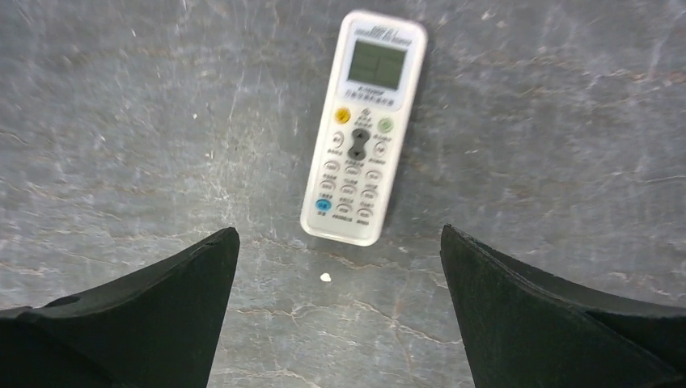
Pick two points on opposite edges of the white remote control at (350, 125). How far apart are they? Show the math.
Physical size: about 4.9 cm
Opposite edges: (321, 119), (404, 137)
Size in pixels = sqrt((404 - 321)^2 + (137 - 119)^2) = 85 px
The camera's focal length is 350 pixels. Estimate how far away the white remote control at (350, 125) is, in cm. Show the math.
Distance from the camera = focal length * physical size / size in pixels = 350 * 4.9 / 85 = 20.2 cm
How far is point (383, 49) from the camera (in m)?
0.20
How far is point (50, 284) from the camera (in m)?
0.24
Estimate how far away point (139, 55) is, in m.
0.22
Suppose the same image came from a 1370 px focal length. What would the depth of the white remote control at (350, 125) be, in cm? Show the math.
Distance from the camera = focal length * physical size / size in pixels = 1370 * 4.9 / 85 = 79.0 cm
